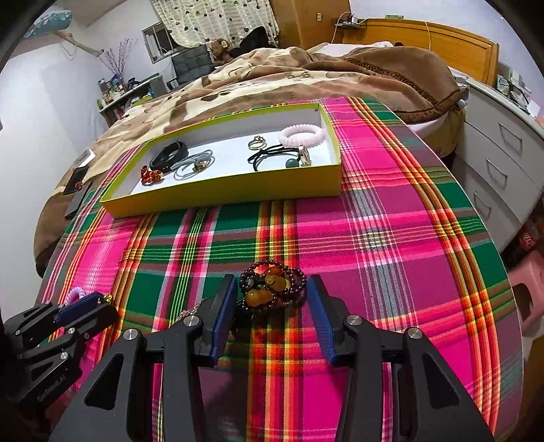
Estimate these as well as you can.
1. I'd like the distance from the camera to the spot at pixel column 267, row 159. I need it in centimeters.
about 22.1 cm
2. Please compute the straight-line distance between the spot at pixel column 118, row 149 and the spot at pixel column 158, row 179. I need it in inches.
about 23.0 in
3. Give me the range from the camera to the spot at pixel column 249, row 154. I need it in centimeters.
about 23.8 cm
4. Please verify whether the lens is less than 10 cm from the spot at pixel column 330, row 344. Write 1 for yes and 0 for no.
1
